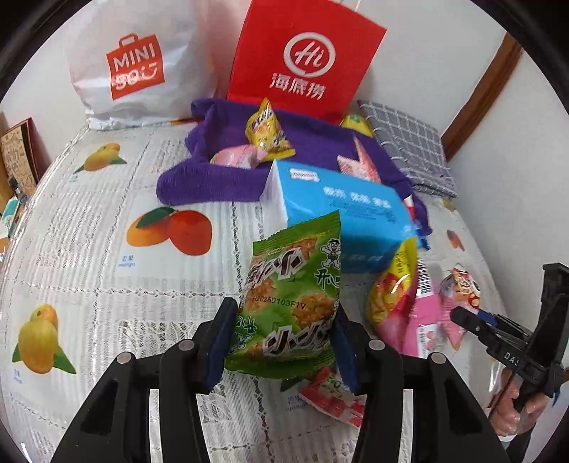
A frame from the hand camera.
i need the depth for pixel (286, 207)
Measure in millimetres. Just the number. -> 158
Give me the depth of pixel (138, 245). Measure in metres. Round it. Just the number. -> 0.16
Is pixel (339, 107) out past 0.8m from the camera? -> Nope.
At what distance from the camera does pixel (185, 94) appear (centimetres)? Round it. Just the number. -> 25
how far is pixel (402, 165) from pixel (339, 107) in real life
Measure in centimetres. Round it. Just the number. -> 17
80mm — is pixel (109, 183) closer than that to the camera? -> Nope.
